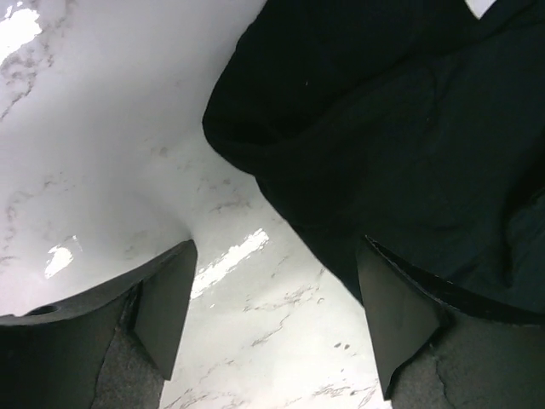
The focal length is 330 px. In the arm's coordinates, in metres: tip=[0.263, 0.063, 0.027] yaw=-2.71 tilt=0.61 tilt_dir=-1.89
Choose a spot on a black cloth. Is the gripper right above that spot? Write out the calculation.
Black cloth: pixel (385, 119)
Going straight down, the gripper lands at: (256, 228)
Gap right in the picture ≈ 0.063 m
Gap up in the picture ≈ 0.049 m
Picture right, in the arm's axes = (cos(yaw), sin(yaw)) = (cos(-2.71), sin(-2.71)) = (-0.908, -0.418)
Picture up, in the arm's axes = (-sin(yaw), cos(yaw)) = (0.418, -0.908)
Move = gap right * picture right + gap up * picture up = 0.063 * (-0.908, -0.418) + 0.049 * (0.418, -0.908) = (-0.037, -0.071) m
New position = tip + move = (0.263, 0.063) + (-0.037, -0.071) = (0.226, -0.008) m
Distance to move = sqrt((-0.037)^2 + (-0.071)^2) = 0.080 m
Lined up (within 0.02 m)? 0.080 >= 0.02, so no
